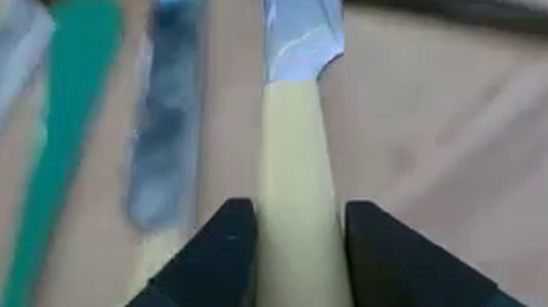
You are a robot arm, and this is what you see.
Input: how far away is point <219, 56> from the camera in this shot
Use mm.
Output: approximately 171 mm
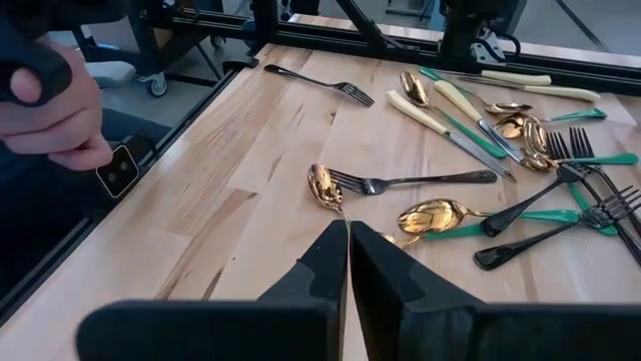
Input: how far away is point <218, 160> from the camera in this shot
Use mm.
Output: approximately 394 mm
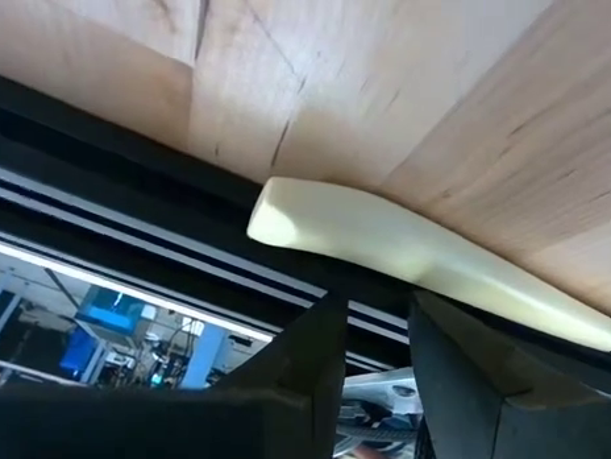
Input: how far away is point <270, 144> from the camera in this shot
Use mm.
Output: approximately 89 mm
